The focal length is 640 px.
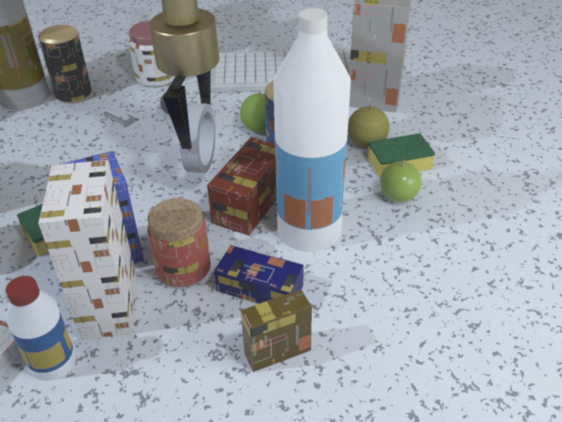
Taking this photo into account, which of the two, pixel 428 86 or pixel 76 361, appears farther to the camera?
pixel 428 86

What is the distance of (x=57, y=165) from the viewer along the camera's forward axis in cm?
68.9

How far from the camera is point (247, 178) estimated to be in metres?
0.85

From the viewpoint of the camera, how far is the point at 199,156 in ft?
2.85

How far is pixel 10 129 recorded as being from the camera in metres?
1.08

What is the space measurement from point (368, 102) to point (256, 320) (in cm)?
55.9

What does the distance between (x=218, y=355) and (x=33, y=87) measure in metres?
0.65

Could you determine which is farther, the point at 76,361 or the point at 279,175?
the point at 279,175

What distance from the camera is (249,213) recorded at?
2.777ft

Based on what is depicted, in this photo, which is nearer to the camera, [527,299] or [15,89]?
[527,299]

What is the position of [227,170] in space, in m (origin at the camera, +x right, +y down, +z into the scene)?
(-0.072, -0.055, 0.866)

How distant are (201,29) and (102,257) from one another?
302mm

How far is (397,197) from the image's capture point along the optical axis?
0.89 m

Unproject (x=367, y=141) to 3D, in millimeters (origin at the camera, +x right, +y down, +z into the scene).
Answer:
(135, -108, 991)

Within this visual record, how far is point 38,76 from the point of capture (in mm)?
1111

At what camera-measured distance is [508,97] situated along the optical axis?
1.13m

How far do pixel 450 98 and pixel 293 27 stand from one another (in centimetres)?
40.3

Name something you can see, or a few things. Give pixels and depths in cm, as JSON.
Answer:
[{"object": "jar", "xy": [178, 242], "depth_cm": 75.0}, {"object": "sponge", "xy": [401, 151], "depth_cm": 95.7}]
